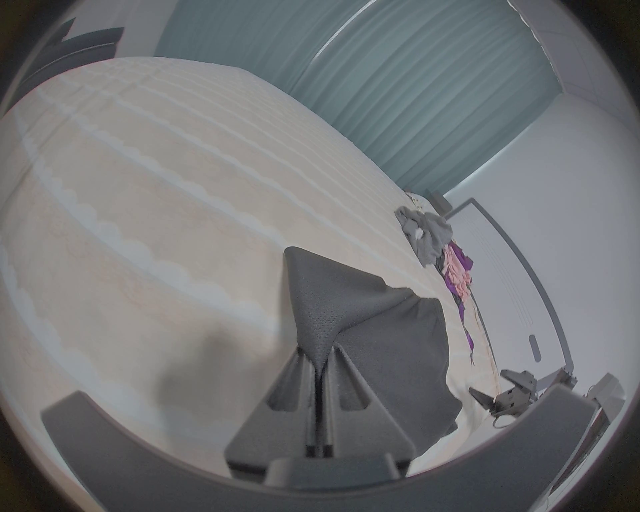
closest to cam between point column 216, row 270 and point column 248, row 250? Reply in plain English. The nearer one is point column 216, row 270.
closest to cam between point column 234, row 274 and point column 229, row 189? Reply in plain English. The nearer one is point column 234, row 274.
closest to cam between point column 457, row 158 and point column 167, row 257? Reply in plain English. The nearer one is point column 167, row 257.
camera to point column 195, row 354 distance pls
Reply in plain English. It's roughly 7.6 cm from the lens.
Straight-line distance, point column 216, row 270 to point column 248, row 250? Reply in plain English. Straight line: 3.3 cm.
